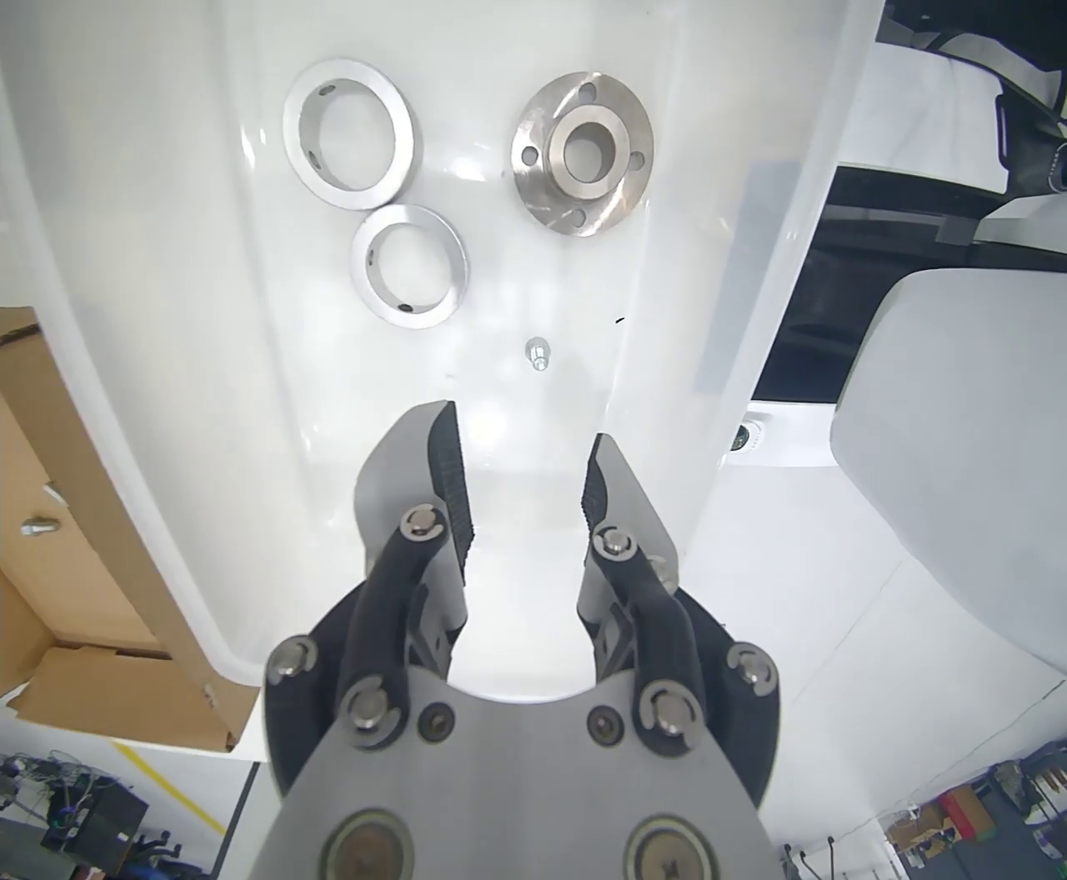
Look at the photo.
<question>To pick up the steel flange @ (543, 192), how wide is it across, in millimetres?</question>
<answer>57 millimetres.</answer>
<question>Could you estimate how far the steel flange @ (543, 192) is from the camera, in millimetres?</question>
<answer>162 millimetres.</answer>
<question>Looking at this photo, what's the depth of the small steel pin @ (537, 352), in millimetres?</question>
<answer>202 millimetres.</answer>
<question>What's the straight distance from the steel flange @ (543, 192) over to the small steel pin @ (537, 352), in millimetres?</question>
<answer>70 millimetres.</answer>
